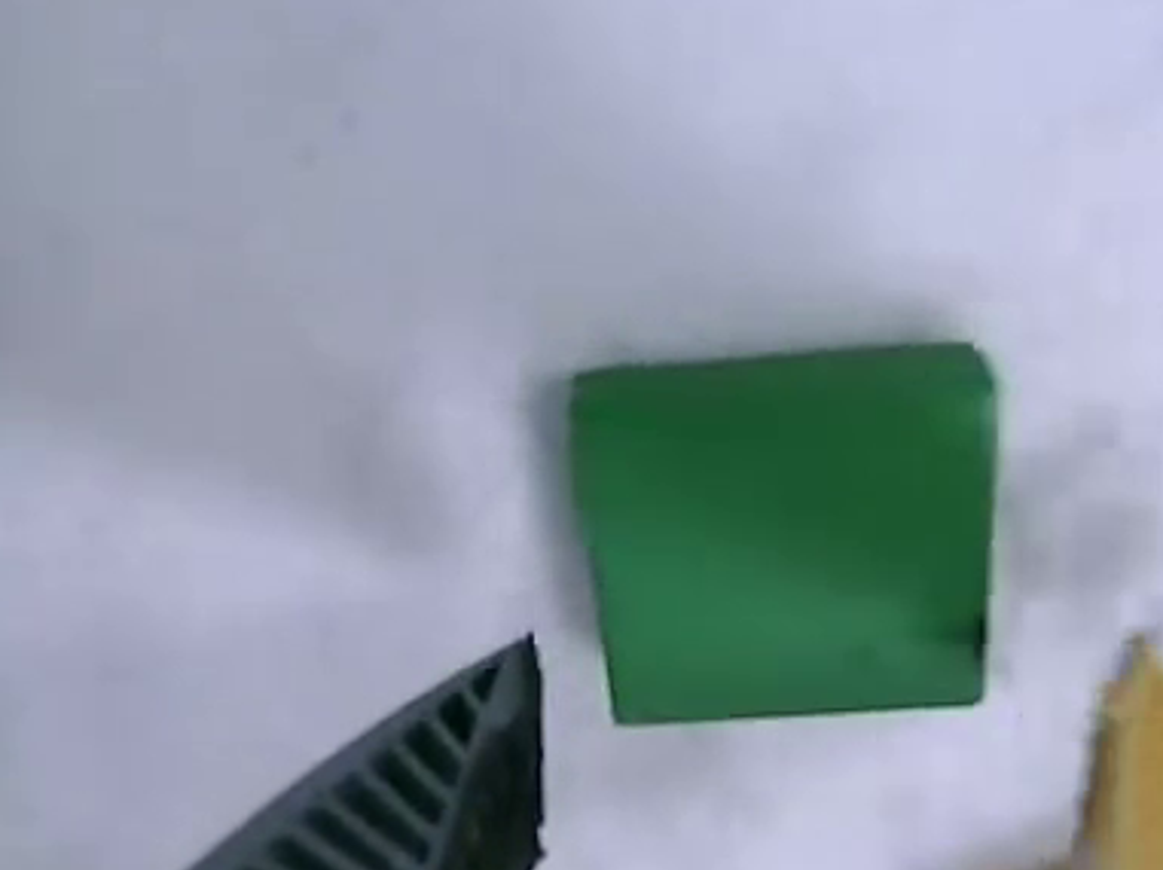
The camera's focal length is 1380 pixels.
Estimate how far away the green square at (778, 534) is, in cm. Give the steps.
Physical size ≈ 3.6 cm
Edges: (588, 546), (990, 522)
Size in the image = √((990 - 588)² + (546 - 522)²) = 403 px
Distance from the camera = focal length × physical size / size in the image = 1380 × 3.6 / 403 = 12.3 cm
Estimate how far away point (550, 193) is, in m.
0.12
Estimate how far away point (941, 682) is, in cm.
13.0
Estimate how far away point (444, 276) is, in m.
0.12
